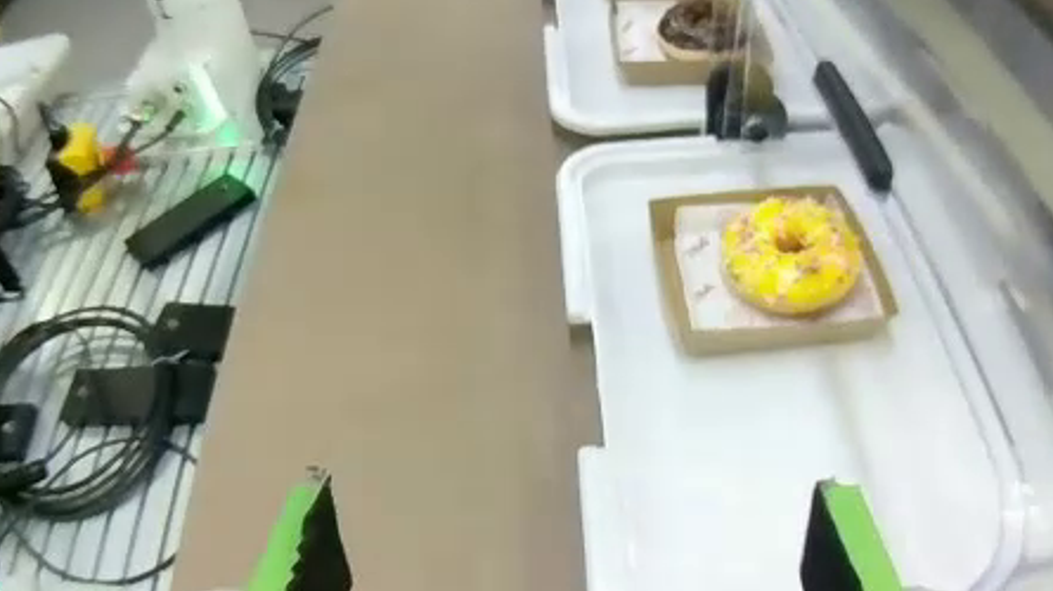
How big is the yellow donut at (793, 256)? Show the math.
Real size ≈ 9.4 cm
Edges: (725, 256), (862, 256)
Size in the image = 862 − 725 = 137 px
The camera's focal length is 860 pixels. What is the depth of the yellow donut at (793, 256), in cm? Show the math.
Distance from the camera = focal length × real size / size in the image = 860 × 9.4 / 137 = 59.0 cm
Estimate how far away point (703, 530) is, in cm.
44.2
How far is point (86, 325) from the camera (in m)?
0.778
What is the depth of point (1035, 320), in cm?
29.8
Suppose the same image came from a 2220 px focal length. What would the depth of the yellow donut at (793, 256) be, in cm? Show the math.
Distance from the camera = focal length × real size / size in the image = 2220 × 9.4 / 137 = 152.3 cm
